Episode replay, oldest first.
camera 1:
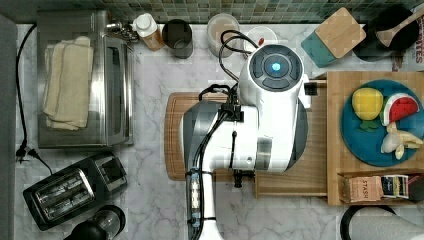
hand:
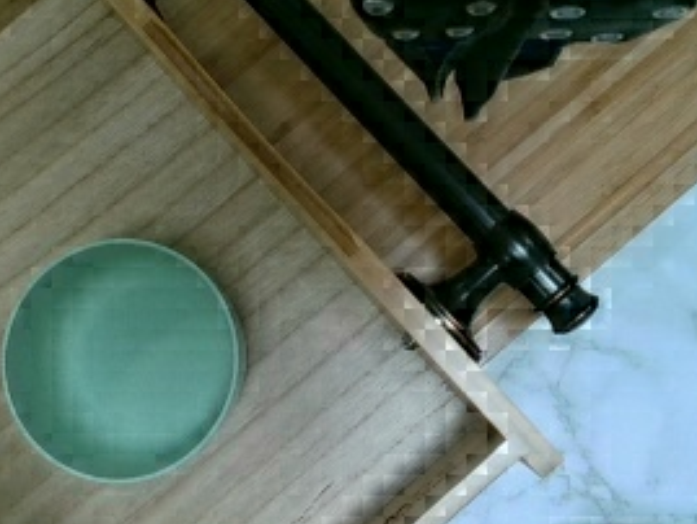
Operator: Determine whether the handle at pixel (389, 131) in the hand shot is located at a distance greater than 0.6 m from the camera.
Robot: no
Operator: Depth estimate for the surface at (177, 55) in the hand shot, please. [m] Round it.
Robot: 0.35 m
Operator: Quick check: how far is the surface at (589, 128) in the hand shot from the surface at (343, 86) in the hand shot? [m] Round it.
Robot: 0.15 m
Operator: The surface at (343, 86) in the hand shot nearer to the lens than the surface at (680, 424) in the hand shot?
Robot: yes
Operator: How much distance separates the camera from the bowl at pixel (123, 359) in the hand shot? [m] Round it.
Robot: 0.41 m
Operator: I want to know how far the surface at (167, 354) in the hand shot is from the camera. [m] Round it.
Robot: 0.41 m
